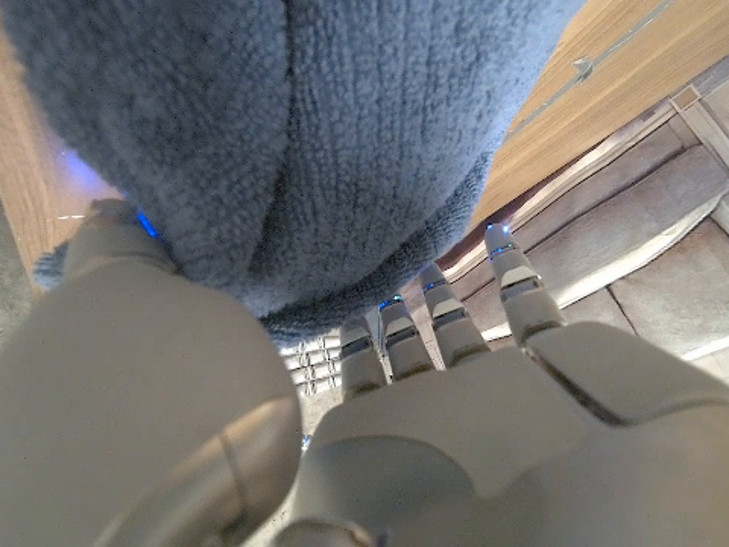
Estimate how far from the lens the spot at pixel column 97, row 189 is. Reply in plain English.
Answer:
In camera coordinates, the spot at pixel column 97, row 189 has a depth of 24.3 centimetres.
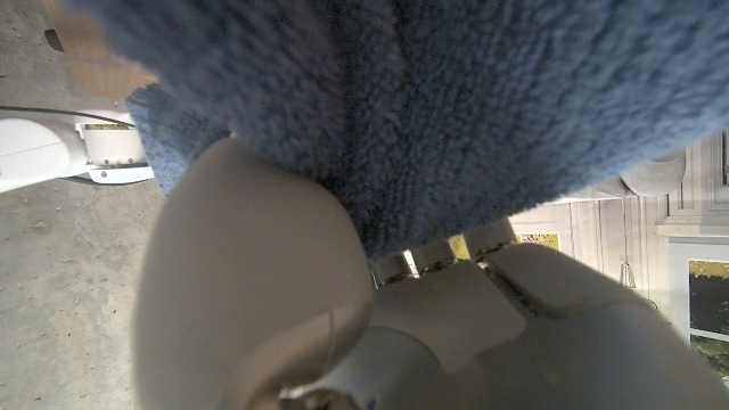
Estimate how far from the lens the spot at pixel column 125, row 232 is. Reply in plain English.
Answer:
In camera coordinates, the spot at pixel column 125, row 232 has a depth of 62.6 centimetres.
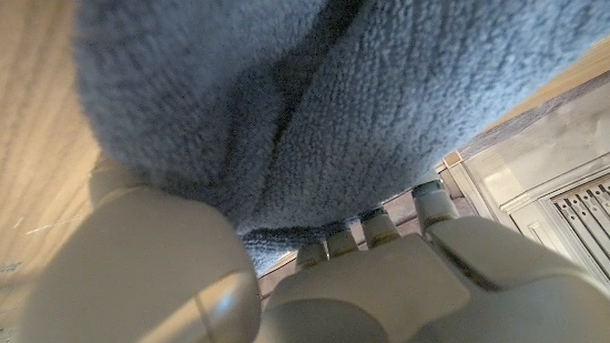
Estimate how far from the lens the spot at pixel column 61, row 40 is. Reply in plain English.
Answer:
In camera coordinates, the spot at pixel column 61, row 40 has a depth of 7.4 centimetres.
